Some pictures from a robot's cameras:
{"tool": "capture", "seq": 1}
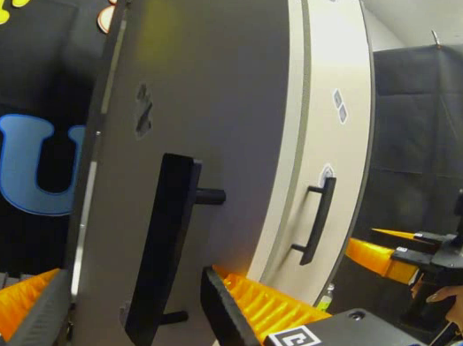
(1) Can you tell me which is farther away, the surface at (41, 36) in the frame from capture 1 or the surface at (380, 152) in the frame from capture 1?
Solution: surface at (380, 152) in the frame from capture 1
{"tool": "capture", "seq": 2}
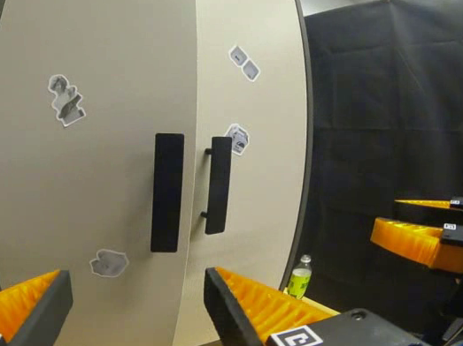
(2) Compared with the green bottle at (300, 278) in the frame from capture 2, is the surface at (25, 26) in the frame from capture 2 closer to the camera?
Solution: Yes
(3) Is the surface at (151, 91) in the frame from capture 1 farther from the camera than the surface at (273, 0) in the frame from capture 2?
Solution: No
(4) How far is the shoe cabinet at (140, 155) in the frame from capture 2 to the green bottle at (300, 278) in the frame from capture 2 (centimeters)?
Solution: 86.5
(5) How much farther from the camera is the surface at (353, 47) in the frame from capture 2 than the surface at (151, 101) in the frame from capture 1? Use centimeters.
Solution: 92.0
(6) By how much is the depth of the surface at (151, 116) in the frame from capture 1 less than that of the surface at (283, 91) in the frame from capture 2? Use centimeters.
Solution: 31.6
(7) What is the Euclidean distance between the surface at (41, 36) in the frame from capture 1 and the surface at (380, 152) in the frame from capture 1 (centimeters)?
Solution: 155.7
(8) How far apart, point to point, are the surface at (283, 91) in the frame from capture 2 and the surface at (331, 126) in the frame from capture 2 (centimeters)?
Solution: 86.3
